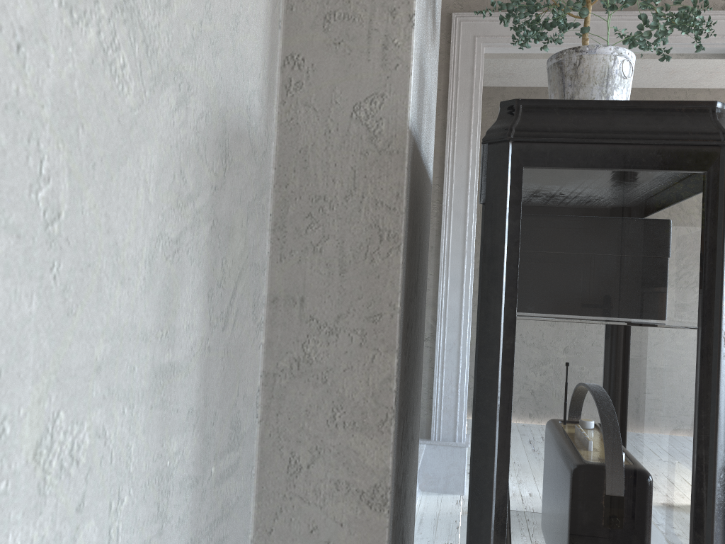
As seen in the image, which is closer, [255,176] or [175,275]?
[175,275]

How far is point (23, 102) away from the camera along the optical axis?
16.3 inches

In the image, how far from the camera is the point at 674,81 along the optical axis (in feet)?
19.2

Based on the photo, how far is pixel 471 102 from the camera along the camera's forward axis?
3.89m

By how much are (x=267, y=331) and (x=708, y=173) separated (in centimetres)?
62

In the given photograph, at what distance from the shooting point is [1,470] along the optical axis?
41 cm

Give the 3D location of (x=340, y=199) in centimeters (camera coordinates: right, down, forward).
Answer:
(-7, -10, 90)

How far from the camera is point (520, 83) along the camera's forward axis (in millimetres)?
6118

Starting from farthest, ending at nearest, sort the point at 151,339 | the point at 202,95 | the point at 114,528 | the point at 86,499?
the point at 202,95 > the point at 151,339 > the point at 114,528 > the point at 86,499

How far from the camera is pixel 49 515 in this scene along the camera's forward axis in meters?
0.46

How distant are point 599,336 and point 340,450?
385mm

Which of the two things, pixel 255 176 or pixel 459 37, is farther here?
pixel 459 37

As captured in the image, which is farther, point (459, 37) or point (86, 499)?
point (459, 37)

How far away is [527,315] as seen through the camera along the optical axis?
791 millimetres

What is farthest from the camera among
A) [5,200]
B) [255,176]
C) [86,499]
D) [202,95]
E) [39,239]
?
[255,176]

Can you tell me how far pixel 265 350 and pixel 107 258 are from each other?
0.41 metres

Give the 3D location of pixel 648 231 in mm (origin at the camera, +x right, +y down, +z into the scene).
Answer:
(320, -50, 775)

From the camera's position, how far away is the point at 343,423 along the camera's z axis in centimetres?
88

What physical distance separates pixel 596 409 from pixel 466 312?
10.1 feet

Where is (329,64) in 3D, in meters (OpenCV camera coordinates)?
(-0.09, -0.30, 0.90)

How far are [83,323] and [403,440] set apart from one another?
61 cm

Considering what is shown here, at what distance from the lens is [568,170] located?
79 cm

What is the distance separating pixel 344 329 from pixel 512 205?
291 millimetres
